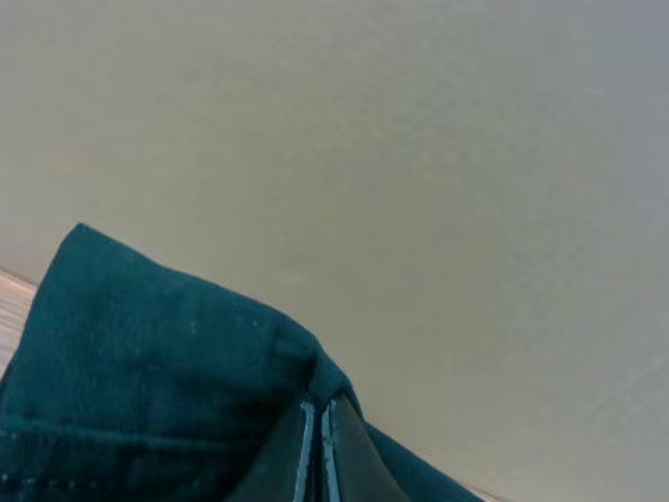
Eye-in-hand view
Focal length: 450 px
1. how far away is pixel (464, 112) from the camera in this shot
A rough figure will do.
~23 cm
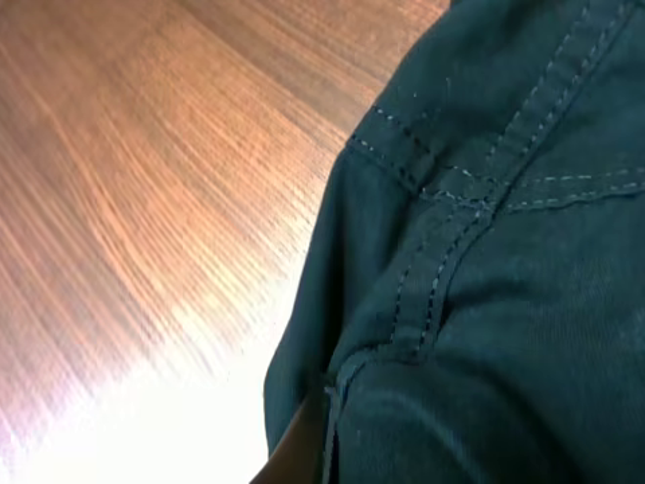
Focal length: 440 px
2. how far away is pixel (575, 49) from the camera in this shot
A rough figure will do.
~16 cm
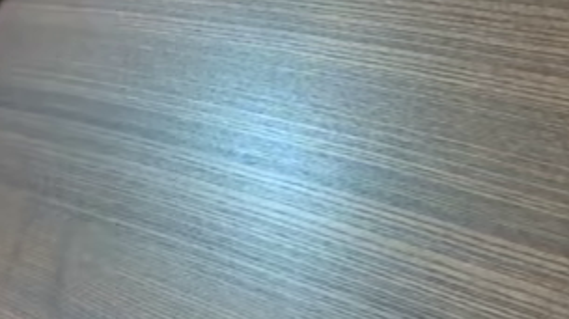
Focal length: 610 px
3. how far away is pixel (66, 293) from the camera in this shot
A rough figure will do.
~33 cm
